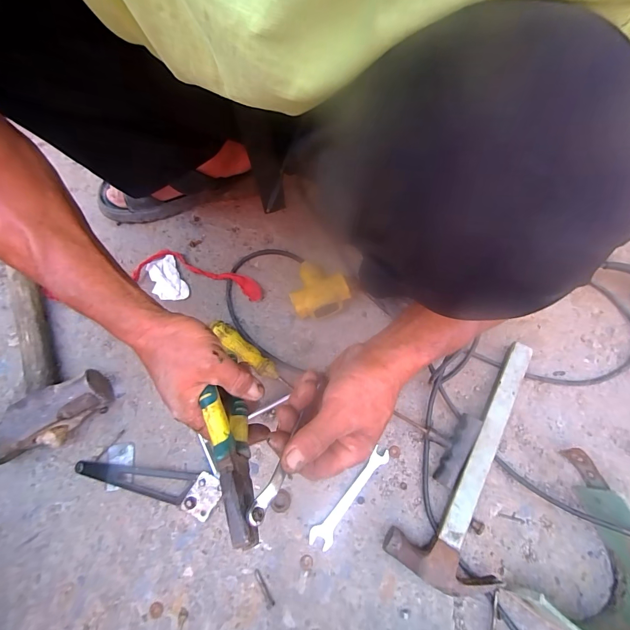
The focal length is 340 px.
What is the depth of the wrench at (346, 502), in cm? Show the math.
Edge pixels: (379, 446), (312, 545)
Real size across the view: about 15.3 cm
Size in pixels = sqrt((379 - 312)^2 + (545 - 446)^2) = 120 px
Distance from the camera = focal length * real size / size in pixels = 340 * 15.3 / 120 = 43.4 cm
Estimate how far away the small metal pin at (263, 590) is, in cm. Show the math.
Edge pixels: (256, 568), (272, 607)
Real size across the view: about 4.8 cm
Size in pixels = sqrt((272 - 256)^2 + (607 - 568)^2) = 42 px
Distance from the camera = focal length * real size / size in pixels = 340 * 4.8 / 42 = 38.9 cm
